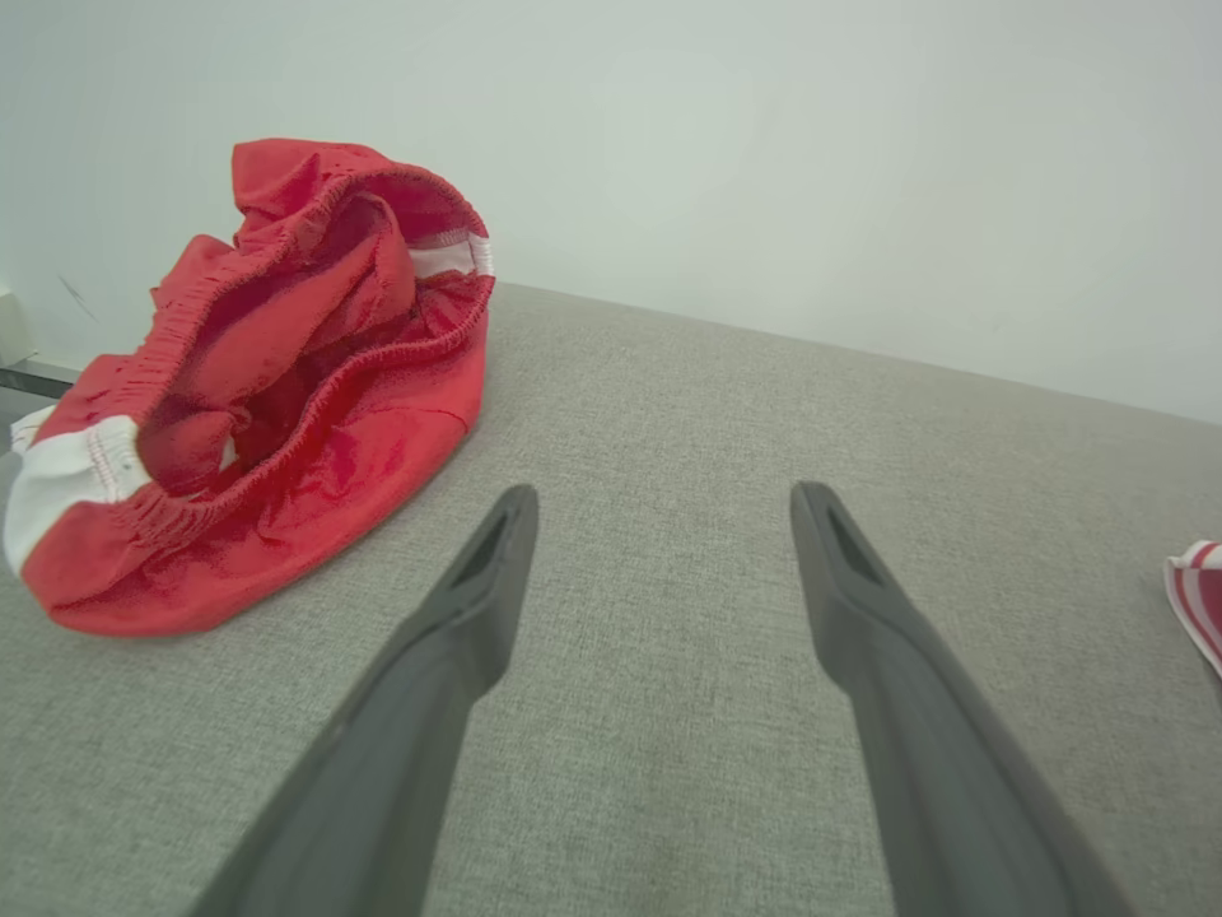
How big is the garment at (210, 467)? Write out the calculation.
Real size ≈ 20.3 cm
Opposite edges: (83, 629), (438, 180)
Size in pixels = √((438 − 83)² + (629 − 180)²) = 572 px
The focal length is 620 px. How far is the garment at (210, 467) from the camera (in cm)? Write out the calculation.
Distance = focal length × real size ÷ size in pixels = 620 × 20.3 ÷ 572 = 22.0 cm
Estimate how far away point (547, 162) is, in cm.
56.7
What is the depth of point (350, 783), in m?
0.06
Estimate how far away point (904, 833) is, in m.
0.06
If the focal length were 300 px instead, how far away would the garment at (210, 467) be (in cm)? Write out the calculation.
Distance = focal length × real size ÷ size in pixels = 300 × 20.3 ÷ 572 = 10.6 cm
